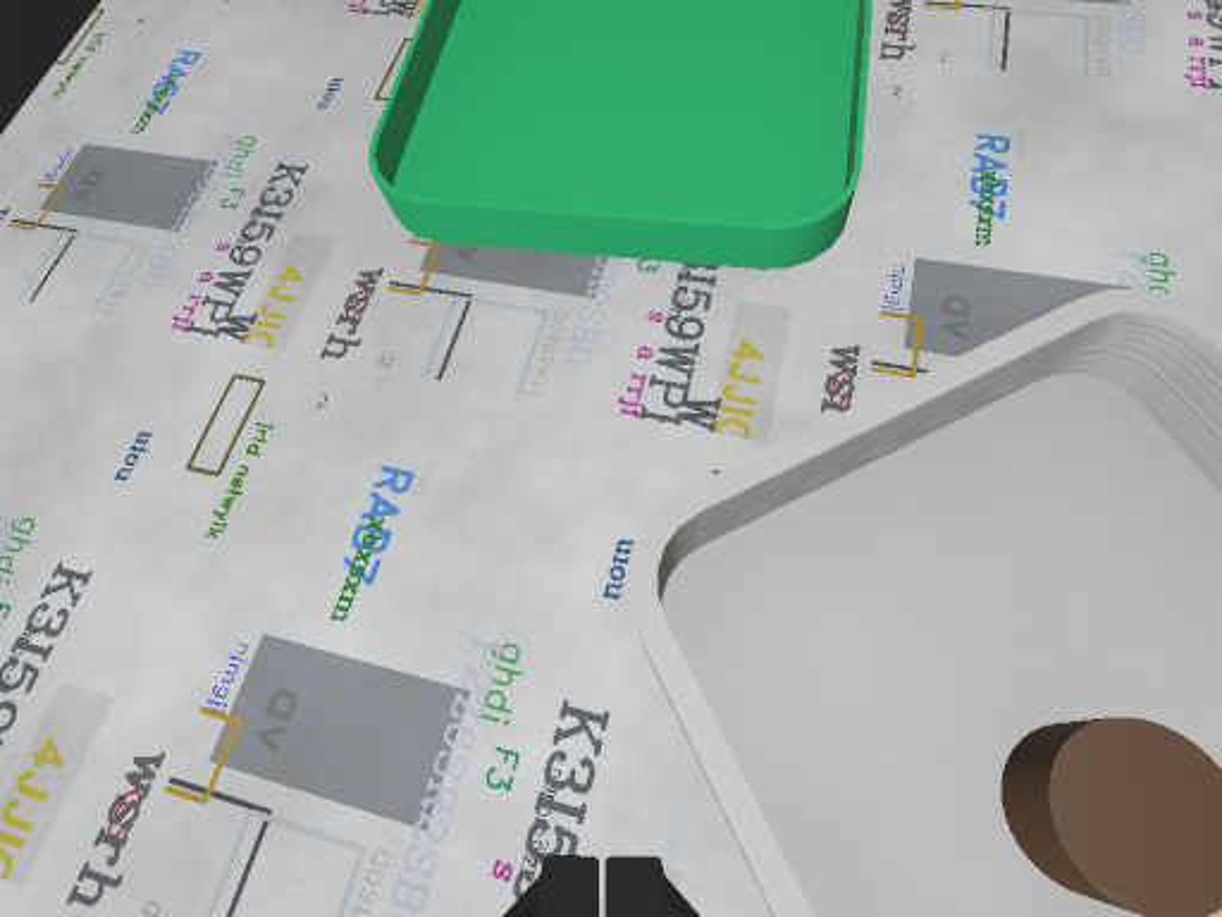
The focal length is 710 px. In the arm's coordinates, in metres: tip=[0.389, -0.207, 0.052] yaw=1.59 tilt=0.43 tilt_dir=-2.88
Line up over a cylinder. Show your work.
Cylinder: at (1120, 815)
Going straight down, the gripper lands at: (643, 823)
Gap right in the image: about 0.096 m
Gap up in the image: about 0.004 m
Image right, in the arm's axes = (cos(yaw), sin(yaw)) = (cos(1.59), sin(1.59)) = (-0.019, 1.000)
Image up, in the arm's axes = (-sin(yaw), cos(yaw)) = (-1.000, -0.019)
Move = gap right * image right + gap up * image up = 0.096 * (-0.019, 1.000) + 0.004 * (-1.000, -0.019) = (-0.006, 0.096) m
Target = tip + move = (0.389, -0.207) + (-0.006, 0.096) = (0.383, -0.111) m
Distance to move = sqrt((-0.006)^2 + 0.096^2) = 0.096 m
Lined up to begin with (within 0.02 m)? 0.096 >= 0.02, so no
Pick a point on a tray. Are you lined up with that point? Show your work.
Tray: at (948, 605)
Going straight down, the gripper lands at: (643, 823)
Gap right in the image: about 0.079 m
Gap up in the image: about 0.050 m
Image right, in the arm's axes = (cos(yaw), sin(yaw)) = (cos(1.59), sin(1.59)) = (-0.019, 1.000)
Image up, in the arm's axes = (-sin(yaw), cos(yaw)) = (-1.000, -0.019)
Move = gap right * image right + gap up * image up = 0.079 * (-0.019, 1.000) + 0.050 * (-1.000, -0.019) = (-0.052, 0.078) m
Target = tip + move = (0.389, -0.207) + (-0.052, 0.078) = (0.337, -0.129) m
Distance to move = sqrt((-0.052)^2 + 0.078^2) = 0.094 m
Lined up (within 0.02 m)? 0.094 >= 0.02, so no
